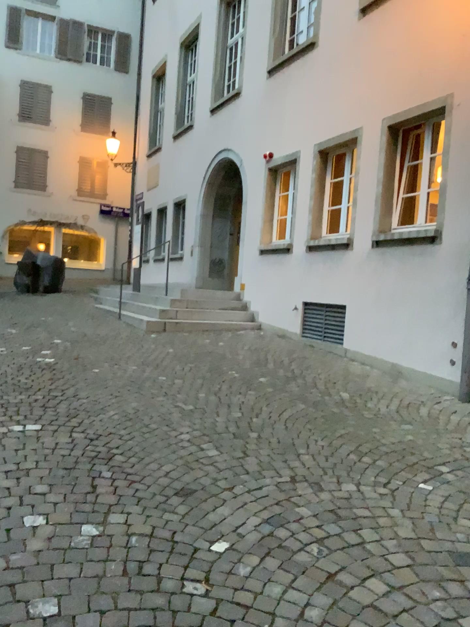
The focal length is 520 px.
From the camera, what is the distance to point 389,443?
12.5ft

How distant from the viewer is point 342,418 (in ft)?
14.1

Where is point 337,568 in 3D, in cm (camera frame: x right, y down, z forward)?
(45, 114, 227)

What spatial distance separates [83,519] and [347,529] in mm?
1290

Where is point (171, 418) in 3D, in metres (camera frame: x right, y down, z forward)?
(-0.48, 0.87, 4.03)

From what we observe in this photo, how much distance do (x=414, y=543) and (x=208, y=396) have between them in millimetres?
2426

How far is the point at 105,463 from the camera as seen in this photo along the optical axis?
10.3 feet

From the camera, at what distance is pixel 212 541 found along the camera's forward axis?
240cm

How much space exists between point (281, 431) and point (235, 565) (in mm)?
1748

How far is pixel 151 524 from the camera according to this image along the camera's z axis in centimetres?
250

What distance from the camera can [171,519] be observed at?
2561 millimetres

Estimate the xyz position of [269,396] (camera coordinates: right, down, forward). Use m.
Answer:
(0.32, 0.82, 4.75)

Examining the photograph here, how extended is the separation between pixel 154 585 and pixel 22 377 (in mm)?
3157

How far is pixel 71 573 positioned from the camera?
2070 mm

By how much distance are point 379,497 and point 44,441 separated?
82.7 inches

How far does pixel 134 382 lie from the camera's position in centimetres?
489

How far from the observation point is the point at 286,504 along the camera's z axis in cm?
280
